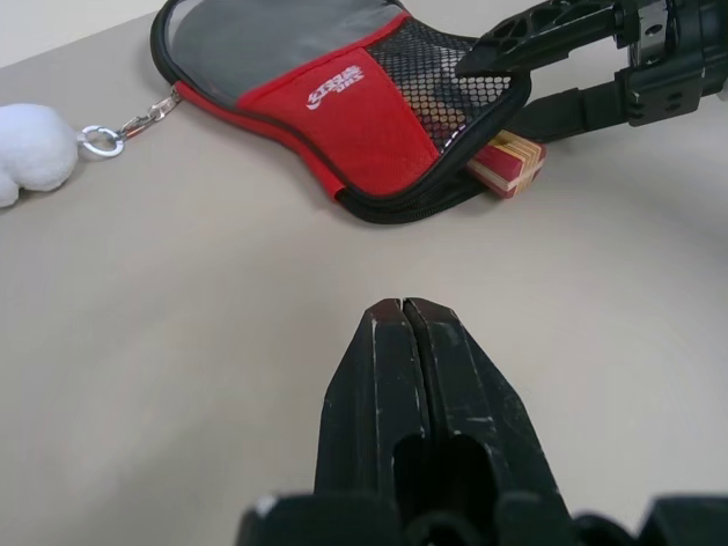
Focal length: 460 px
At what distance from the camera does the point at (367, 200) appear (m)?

Roughly 0.217 m.

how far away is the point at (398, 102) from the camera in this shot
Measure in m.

It's roughly 0.224 m from the lens.

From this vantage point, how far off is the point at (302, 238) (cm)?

Looks like 22.1 cm.

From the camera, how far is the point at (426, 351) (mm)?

The point at (426, 351) sits about 72 mm away.

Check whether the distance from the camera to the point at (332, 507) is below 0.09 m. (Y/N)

Y

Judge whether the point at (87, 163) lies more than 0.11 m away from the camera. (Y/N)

Y

